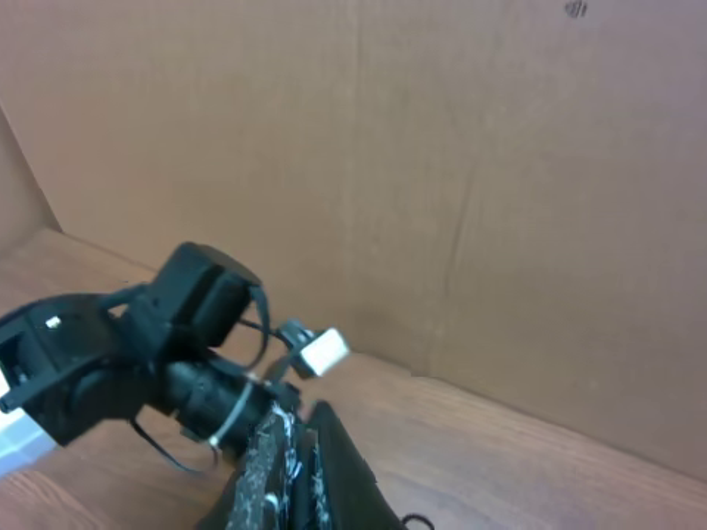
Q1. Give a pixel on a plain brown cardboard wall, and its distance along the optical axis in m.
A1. <508, 177>, 0.483 m

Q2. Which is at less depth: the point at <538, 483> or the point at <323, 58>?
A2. point at <323, 58>

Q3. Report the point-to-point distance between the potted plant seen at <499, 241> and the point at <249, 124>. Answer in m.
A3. No potted plant visible.

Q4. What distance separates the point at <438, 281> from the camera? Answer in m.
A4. 0.612

